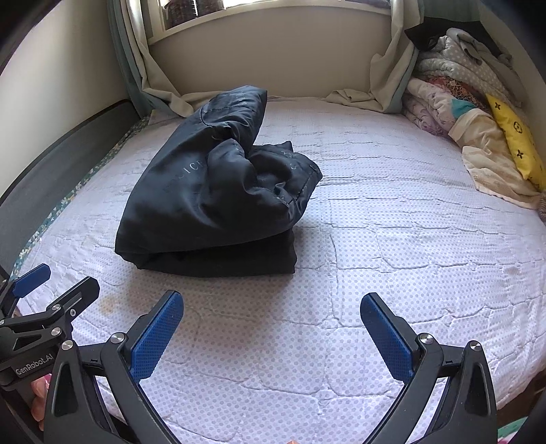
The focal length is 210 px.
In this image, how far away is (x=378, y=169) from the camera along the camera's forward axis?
33.7 centimetres

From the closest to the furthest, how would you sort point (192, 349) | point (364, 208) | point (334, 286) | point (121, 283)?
point (192, 349), point (334, 286), point (121, 283), point (364, 208)

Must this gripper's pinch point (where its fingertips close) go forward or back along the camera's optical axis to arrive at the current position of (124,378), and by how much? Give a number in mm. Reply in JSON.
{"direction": "back", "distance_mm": 89}

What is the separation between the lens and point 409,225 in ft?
0.751

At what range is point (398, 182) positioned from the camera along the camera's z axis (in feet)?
0.999

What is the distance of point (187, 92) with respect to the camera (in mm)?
874

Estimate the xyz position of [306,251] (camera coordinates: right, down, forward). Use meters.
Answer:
(0.040, 0.019, 0.227)

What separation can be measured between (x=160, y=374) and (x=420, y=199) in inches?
15.73

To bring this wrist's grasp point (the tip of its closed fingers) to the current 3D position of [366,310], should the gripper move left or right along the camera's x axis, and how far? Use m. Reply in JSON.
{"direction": "right", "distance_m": 0.051}

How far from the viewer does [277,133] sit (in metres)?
0.502

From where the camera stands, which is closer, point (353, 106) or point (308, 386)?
point (308, 386)

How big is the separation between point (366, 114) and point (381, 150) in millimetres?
345

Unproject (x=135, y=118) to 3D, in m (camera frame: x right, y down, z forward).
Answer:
(-0.789, -0.680, 0.909)

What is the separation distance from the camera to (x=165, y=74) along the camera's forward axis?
78.6cm

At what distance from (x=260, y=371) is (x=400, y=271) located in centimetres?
16.6

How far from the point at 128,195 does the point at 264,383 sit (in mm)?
431

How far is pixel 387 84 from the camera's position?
59.9cm

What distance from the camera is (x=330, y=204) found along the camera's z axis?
10.90 inches

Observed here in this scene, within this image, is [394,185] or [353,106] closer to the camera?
[394,185]

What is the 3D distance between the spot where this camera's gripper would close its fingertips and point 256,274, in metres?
0.083

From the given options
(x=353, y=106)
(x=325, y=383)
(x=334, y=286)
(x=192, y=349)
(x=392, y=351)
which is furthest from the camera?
(x=353, y=106)

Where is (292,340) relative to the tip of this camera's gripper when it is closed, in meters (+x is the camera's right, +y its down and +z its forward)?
(0.018, 0.053, 0.031)

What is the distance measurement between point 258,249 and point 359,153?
1.040ft

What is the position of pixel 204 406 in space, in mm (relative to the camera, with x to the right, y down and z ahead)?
(-53, 140, 121)

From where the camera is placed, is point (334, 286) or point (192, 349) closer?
point (192, 349)

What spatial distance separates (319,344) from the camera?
155 mm

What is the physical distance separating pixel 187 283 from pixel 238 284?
5.8cm
